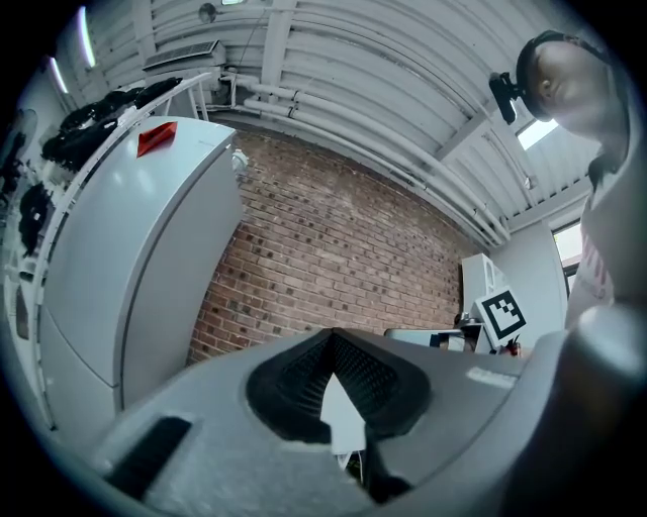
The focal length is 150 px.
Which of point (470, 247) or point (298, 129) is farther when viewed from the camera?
point (470, 247)

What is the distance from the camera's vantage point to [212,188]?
447 millimetres

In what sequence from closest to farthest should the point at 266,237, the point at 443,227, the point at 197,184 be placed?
the point at 197,184 < the point at 266,237 < the point at 443,227

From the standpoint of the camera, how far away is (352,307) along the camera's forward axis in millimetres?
976

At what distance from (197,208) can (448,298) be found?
1.964 meters

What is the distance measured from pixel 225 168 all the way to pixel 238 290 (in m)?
0.644

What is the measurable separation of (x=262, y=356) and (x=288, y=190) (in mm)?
1203

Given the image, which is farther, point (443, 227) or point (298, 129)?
point (443, 227)

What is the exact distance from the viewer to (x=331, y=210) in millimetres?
1159

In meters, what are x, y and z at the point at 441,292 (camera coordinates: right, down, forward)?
(1.092, 0.381, 1.277)

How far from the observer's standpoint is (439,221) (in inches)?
63.60

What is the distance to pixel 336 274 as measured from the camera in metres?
1.013

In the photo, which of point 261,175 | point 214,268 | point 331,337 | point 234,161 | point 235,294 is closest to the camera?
point 331,337

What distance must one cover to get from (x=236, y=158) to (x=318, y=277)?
81.6 cm

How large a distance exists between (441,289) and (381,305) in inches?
30.00

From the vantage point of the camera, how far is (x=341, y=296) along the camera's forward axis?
3.201 feet

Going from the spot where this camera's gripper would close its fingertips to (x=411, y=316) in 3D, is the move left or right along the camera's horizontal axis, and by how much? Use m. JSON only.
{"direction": "right", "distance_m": 0.655}

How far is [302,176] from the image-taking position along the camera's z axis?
1.187m

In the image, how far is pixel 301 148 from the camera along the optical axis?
1.292 meters

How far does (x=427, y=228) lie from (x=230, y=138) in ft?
5.824

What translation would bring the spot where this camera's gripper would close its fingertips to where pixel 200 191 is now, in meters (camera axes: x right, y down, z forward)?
(-0.425, -0.256, 0.275)

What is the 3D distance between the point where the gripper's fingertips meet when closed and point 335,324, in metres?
0.889

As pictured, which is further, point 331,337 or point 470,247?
point 470,247

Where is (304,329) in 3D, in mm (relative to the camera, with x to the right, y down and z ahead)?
(-149, 454, 845)

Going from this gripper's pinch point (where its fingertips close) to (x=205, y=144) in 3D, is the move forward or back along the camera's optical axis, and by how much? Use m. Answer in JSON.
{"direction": "forward", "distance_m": 0.224}

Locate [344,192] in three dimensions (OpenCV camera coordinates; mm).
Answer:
(125, -534, 1264)

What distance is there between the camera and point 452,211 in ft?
5.325
